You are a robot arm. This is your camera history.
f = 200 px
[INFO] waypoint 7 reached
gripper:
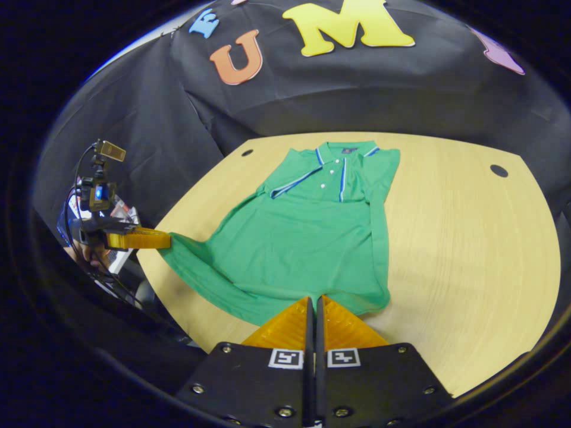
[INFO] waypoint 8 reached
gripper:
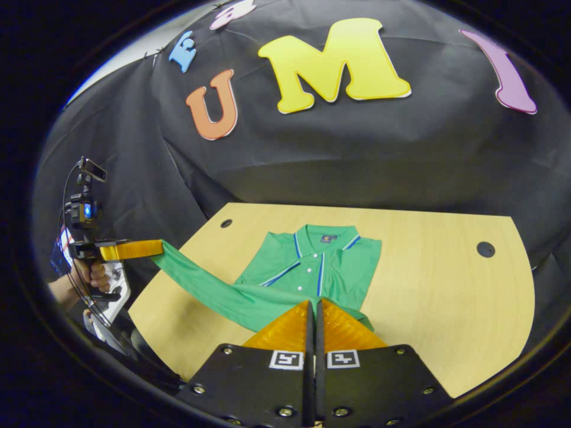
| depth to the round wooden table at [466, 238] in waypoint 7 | 17cm. |
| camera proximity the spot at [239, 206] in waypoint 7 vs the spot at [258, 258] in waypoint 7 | The spot at [258, 258] in waypoint 7. |
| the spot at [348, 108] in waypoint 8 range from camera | 32cm. |
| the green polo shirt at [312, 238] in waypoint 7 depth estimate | 29cm. |
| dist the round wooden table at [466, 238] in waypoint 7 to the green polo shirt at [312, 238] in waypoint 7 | 24cm. |
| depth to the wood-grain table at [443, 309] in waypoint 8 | 19cm. |
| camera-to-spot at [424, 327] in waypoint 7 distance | 13cm. |
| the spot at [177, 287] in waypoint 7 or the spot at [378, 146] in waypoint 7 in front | The spot at [177, 287] in waypoint 7. |
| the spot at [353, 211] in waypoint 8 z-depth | 51cm. |
